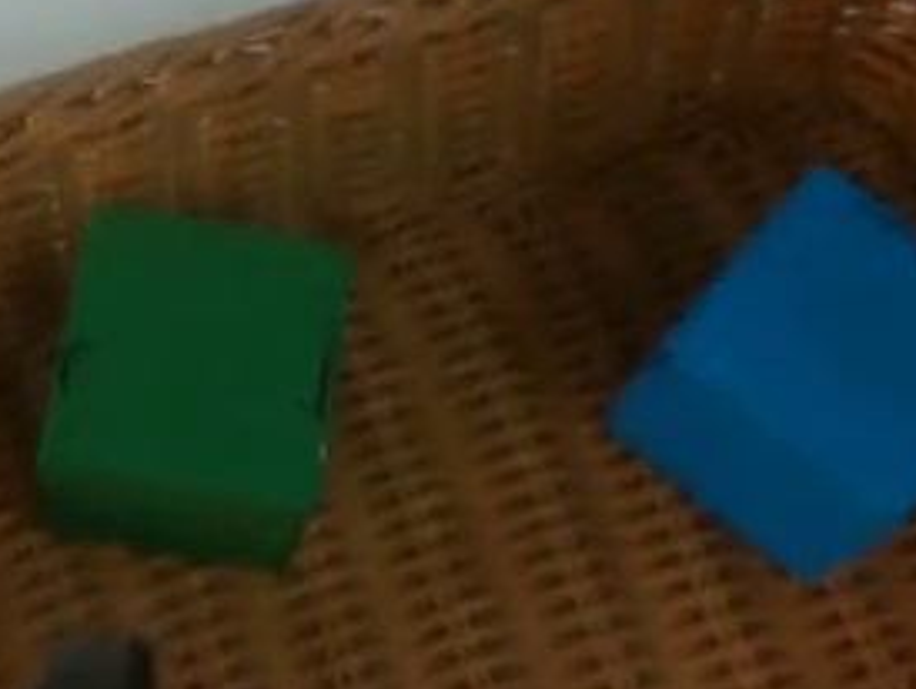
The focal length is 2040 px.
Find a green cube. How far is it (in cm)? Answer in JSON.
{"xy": [195, 386], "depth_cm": 35.5}
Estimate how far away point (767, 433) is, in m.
0.360
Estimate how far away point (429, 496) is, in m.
0.403
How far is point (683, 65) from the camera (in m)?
0.424
